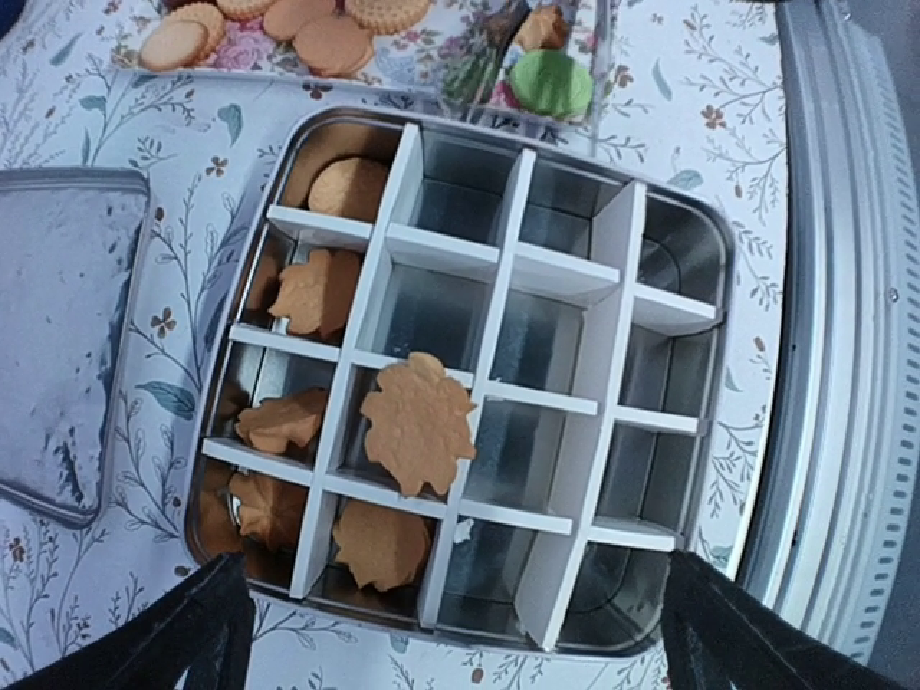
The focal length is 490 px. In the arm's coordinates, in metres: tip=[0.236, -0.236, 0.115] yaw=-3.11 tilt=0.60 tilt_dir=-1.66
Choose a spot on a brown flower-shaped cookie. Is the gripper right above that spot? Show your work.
Brown flower-shaped cookie: pixel (417, 437)
Going straight down, the gripper lands at: (443, 524)
Error right in the image ≈ -0.008 m
Error up in the image ≈ 0.029 m
Image right, in the arm's axes = (cos(yaw), sin(yaw)) = (cos(-3.11), sin(-3.11)) = (-1.000, -0.032)
Image up, in the arm's axes = (-sin(yaw), cos(yaw)) = (0.032, -1.000)
Move = error right * image right + error up * image up = -0.008 * (-1.000, -0.032) + 0.029 * (0.032, -1.000) = (0.009, -0.029) m
Target = tip + move = (0.236, -0.236) + (0.009, -0.029) = (0.245, -0.265) m
Distance to move = sqrt(0.009^2 + (-0.029)^2) = 0.030 m
Lined up (within 0.02 m)? 0.030 >= 0.02, so no
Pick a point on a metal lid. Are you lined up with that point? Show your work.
Metal lid: pixel (72, 219)
Going straight down, the gripper lands at: (443, 524)
Error right in the image ≈ -0.203 m
Error up in the image ≈ 0.134 m
Image right, in the arm's axes = (cos(yaw), sin(yaw)) = (cos(-3.11), sin(-3.11)) = (-1.000, -0.032)
Image up, in the arm's axes = (-sin(yaw), cos(yaw)) = (0.032, -1.000)
Move = error right * image right + error up * image up = -0.203 * (-1.000, -0.032) + 0.134 * (0.032, -1.000) = (0.207, -0.128) m
Target = tip + move = (0.236, -0.236) + (0.207, -0.128) = (0.443, -0.364) m
Distance to move = sqrt(0.207^2 + (-0.128)^2) = 0.243 m
Lined up (within 0.02 m)? 0.243 >= 0.02, so no
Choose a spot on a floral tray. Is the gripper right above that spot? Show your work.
Floral tray: pixel (410, 58)
Going straight down, the gripper lands at: (443, 524)
Error right in the image ≈ -0.016 m
Error up in the image ≈ 0.221 m
Image right, in the arm's axes = (cos(yaw), sin(yaw)) = (cos(-3.11), sin(-3.11)) = (-1.000, -0.032)
Image up, in the arm's axes = (-sin(yaw), cos(yaw)) = (0.032, -1.000)
Move = error right * image right + error up * image up = -0.016 * (-1.000, -0.032) + 0.221 * (0.032, -1.000) = (0.023, -0.220) m
Target = tip + move = (0.236, -0.236) + (0.023, -0.220) = (0.259, -0.456) m
Distance to move = sqrt(0.023^2 + (-0.220)^2) = 0.221 m
Lined up (within 0.02 m)? 0.221 >= 0.02, so no
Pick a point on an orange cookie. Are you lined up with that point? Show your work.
Orange cookie: pixel (276, 28)
Going straight down, the gripper lands at: (443, 524)
Error right in the image ≈ -0.092 m
Error up in the image ≈ 0.242 m
Image right, in the arm's axes = (cos(yaw), sin(yaw)) = (cos(-3.11), sin(-3.11)) = (-1.000, -0.032)
Image up, in the arm's axes = (-sin(yaw), cos(yaw)) = (0.032, -1.000)
Move = error right * image right + error up * image up = -0.092 * (-1.000, -0.032) + 0.242 * (0.032, -1.000) = (0.100, -0.239) m
Target = tip + move = (0.236, -0.236) + (0.100, -0.239) = (0.336, -0.475) m
Distance to move = sqrt(0.100^2 + (-0.239)^2) = 0.259 m
Lined up (within 0.02 m)? 0.259 >= 0.02, so no
